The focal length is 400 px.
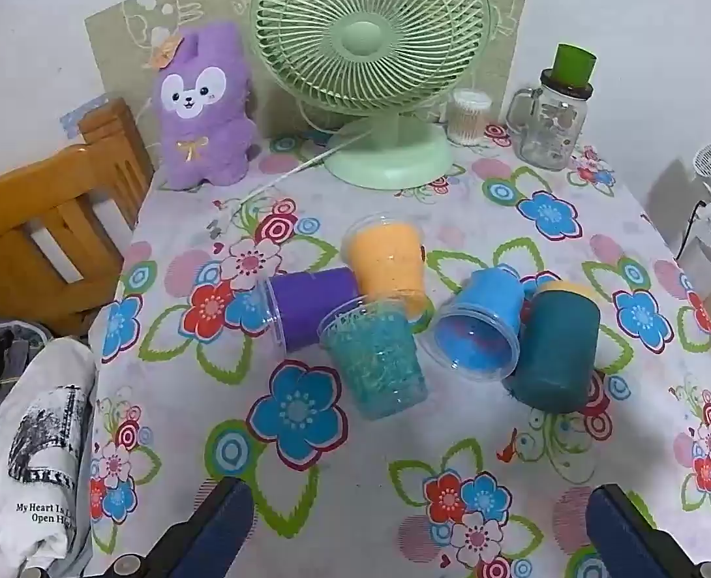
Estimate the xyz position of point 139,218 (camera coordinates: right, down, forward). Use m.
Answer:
(-0.305, -0.111, 0.503)

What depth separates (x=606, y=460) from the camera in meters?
0.272

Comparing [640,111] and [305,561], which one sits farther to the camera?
[640,111]

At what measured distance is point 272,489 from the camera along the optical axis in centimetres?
28.4

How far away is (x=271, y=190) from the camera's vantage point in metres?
0.505

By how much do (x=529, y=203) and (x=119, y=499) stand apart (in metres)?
0.559

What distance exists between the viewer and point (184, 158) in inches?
18.83

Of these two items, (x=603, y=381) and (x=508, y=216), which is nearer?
(x=603, y=381)

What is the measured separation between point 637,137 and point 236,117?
725mm

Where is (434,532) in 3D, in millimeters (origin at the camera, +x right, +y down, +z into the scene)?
(55, 180, 254)

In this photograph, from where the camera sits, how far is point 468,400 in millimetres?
319

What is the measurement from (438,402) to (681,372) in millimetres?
276

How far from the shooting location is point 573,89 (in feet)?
1.380

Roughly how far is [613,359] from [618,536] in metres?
0.323

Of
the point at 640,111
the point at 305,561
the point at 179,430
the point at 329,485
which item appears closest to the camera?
the point at 305,561

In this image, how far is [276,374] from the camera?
34.6cm

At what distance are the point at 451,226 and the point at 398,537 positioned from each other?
33.1 cm

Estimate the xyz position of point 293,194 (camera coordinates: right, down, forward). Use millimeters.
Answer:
(-80, -122, 498)

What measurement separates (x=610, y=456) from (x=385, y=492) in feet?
0.661

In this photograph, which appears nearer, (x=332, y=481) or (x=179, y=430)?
(x=332, y=481)

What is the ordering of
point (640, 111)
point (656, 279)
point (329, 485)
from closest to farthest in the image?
1. point (329, 485)
2. point (656, 279)
3. point (640, 111)

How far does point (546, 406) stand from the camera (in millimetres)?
294

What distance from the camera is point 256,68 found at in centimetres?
49.7
